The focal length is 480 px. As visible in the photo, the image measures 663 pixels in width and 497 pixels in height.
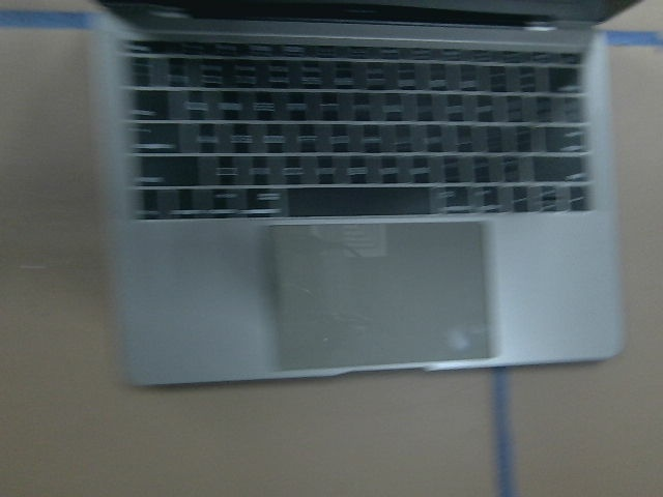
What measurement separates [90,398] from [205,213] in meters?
0.124

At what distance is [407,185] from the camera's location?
29.4cm

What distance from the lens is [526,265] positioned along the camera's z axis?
0.304 m

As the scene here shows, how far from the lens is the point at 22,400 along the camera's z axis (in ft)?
0.887

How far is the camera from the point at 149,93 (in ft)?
0.904

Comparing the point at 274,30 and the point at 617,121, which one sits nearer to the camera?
the point at 274,30

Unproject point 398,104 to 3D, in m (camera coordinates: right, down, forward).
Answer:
(0.040, -0.090, 0.293)

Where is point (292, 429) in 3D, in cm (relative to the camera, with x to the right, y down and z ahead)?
(-2.4, 10.6, 28.8)

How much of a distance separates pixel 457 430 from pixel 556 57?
0.243m

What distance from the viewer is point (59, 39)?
273 millimetres

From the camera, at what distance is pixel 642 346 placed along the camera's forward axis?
1.037 ft

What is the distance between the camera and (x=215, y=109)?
28.0 centimetres

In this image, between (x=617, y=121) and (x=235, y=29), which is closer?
(x=235, y=29)

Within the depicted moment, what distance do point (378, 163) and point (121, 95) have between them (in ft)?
0.502

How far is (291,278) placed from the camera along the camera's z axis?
0.286 meters

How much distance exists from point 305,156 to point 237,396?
0.147 metres

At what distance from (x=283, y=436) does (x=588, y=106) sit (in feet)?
0.921

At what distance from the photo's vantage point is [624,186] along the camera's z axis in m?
0.315

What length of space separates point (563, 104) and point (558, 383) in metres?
0.179

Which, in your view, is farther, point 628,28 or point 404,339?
point 628,28

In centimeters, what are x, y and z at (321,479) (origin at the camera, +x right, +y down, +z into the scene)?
(-0.6, 13.8, 29.1)
